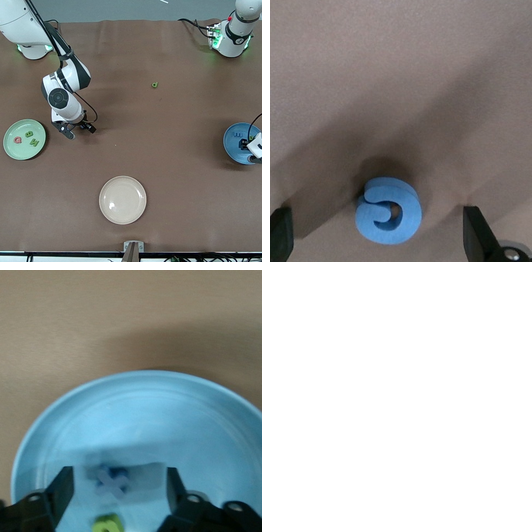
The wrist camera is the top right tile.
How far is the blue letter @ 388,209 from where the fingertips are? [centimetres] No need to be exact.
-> 3 centimeters.
